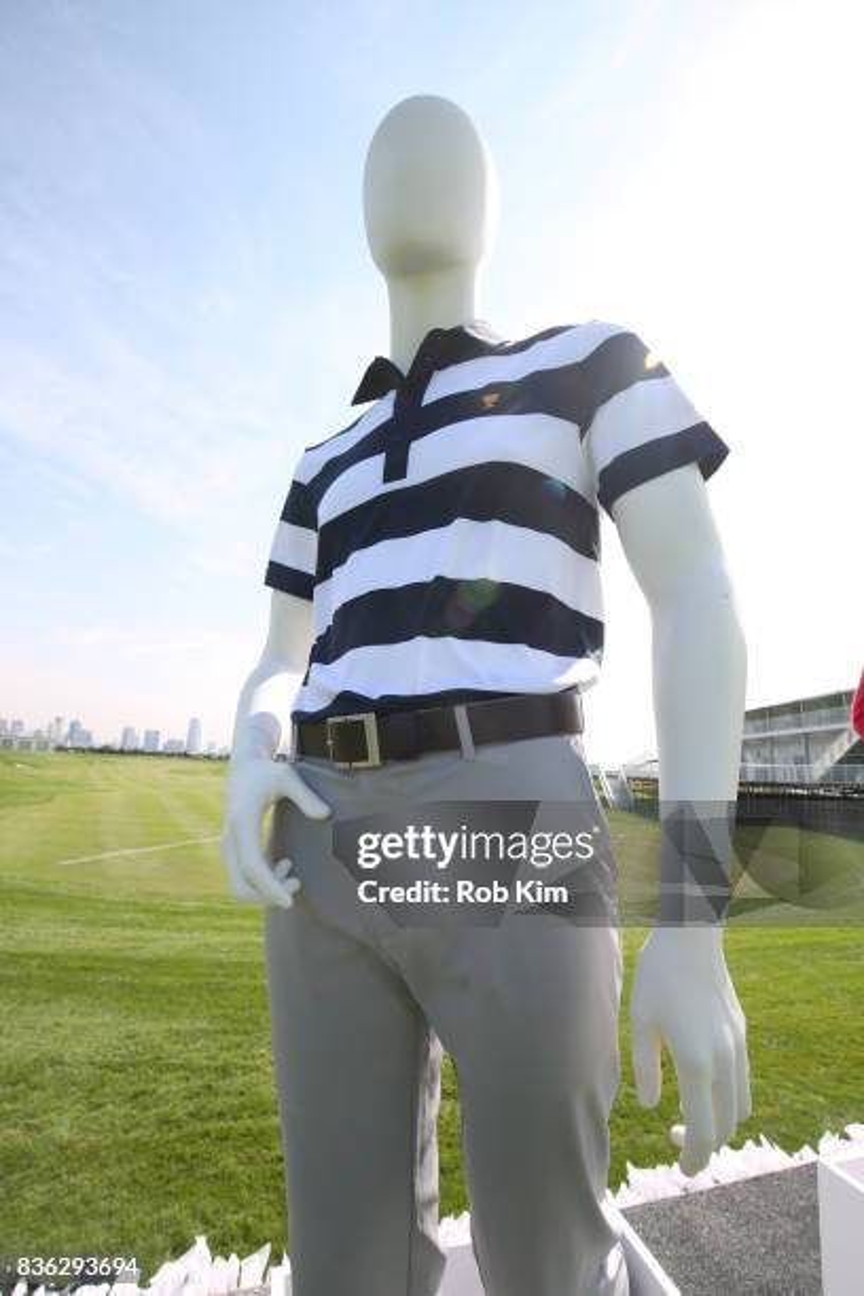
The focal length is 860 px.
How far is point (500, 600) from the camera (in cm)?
88.0
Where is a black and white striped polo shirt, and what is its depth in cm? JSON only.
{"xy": [473, 513], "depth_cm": 91.3}
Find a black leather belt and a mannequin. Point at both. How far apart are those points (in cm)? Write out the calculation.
Black leather belt: at (437, 727), depth ~ 84.7 cm
Mannequin: at (672, 587), depth ~ 85.4 cm
Offset across the image ~ 27.2 cm
Depth offset = 85.4 - 84.7 = 0.7 cm
Total distance = sqrt(offset across the image**2 + depth offset**2) = sqrt(27.2**2 + 0.7**2) = 27.2 cm
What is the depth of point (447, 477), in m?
0.934
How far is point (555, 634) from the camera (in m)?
0.884
